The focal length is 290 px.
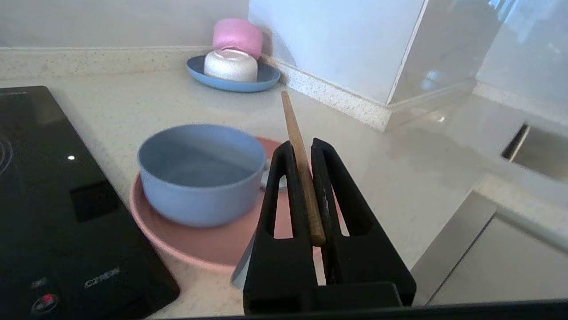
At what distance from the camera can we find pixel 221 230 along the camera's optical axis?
26.0 centimetres

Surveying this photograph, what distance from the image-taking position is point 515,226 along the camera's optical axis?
46.1 cm

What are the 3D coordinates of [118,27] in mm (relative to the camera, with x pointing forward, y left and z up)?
(560, 325, 268)

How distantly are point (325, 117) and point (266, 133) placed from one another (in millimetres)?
142

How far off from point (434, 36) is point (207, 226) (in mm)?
479

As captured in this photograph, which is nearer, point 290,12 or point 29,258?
point 29,258

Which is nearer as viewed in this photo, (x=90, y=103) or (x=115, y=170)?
(x=115, y=170)

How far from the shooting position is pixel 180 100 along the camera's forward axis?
49.0 centimetres

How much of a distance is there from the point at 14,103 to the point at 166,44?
0.317 meters

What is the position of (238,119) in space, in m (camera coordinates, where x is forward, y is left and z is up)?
(0.454, 0.070, 0.070)

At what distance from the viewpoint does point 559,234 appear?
1.398 ft

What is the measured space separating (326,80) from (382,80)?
4.79 inches

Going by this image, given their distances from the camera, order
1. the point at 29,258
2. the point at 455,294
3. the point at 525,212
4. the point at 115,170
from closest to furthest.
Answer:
1. the point at 29,258
2. the point at 115,170
3. the point at 525,212
4. the point at 455,294

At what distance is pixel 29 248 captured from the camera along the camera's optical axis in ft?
0.714

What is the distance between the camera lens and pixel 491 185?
450mm

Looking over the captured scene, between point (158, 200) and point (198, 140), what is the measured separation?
3.83 inches

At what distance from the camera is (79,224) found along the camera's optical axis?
0.798ft

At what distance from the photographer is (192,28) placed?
2.168 feet

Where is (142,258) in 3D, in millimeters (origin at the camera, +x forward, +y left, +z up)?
(223, 110, -73)

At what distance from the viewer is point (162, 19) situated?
609mm

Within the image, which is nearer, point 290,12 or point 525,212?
point 525,212

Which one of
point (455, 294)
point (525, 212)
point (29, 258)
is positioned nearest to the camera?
point (29, 258)

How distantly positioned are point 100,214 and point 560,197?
572 millimetres
